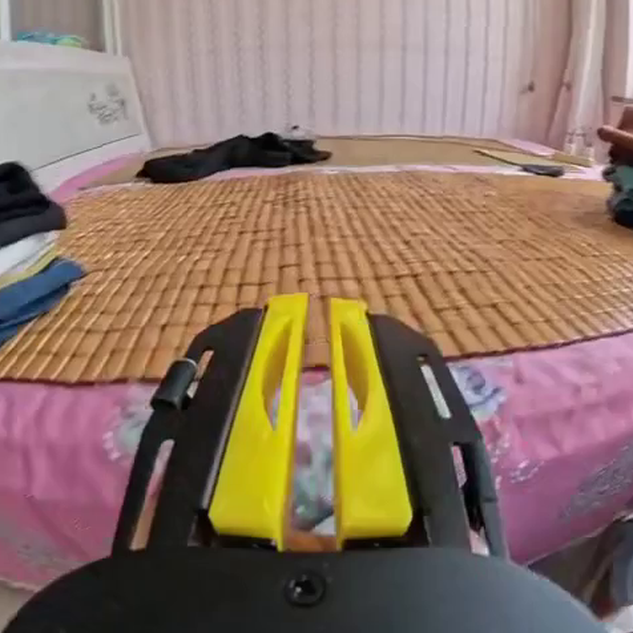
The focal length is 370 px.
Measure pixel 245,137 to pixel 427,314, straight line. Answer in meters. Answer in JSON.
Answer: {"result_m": 1.53}
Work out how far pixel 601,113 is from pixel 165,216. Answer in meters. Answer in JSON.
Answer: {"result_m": 3.17}
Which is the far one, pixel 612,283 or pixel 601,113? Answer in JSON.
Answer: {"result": "pixel 601,113"}
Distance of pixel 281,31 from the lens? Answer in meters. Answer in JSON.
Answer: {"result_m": 2.14}
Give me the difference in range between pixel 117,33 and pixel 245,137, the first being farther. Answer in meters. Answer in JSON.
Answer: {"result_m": 0.28}
